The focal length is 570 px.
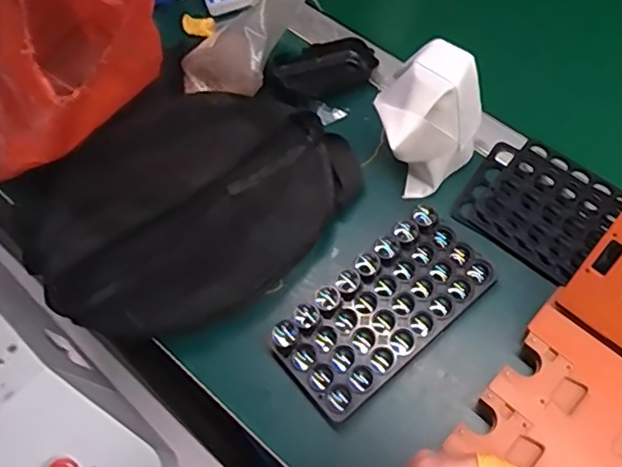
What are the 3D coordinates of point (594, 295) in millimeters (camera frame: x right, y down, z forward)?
(223, 49, 424)

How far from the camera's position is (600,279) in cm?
42.0

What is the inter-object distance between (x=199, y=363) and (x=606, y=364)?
34.5cm

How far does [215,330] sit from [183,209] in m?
0.122

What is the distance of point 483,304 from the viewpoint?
0.501m

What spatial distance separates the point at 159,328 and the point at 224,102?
233 mm

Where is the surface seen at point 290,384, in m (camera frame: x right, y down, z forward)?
(-0.017, 0.133, 0.503)

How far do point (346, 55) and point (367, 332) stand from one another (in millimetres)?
313

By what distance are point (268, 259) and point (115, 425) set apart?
0.232 meters

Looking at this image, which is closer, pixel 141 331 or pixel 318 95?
pixel 141 331

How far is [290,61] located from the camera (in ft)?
2.022

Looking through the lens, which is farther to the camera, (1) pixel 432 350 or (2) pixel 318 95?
(2) pixel 318 95

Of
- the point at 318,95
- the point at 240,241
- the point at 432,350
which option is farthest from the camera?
the point at 318,95

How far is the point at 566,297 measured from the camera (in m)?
0.445

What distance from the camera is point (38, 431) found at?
0.567m

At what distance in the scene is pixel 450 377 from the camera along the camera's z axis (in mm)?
481

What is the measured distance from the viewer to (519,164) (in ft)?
1.779

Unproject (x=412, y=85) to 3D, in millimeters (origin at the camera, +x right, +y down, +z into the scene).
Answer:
(87, -126, 485)

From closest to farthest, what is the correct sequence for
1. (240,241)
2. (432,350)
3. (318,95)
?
(432,350) < (240,241) < (318,95)

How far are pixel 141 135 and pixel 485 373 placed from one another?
1.294ft

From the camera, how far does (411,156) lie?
1.707 ft

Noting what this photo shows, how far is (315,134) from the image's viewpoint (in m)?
0.561
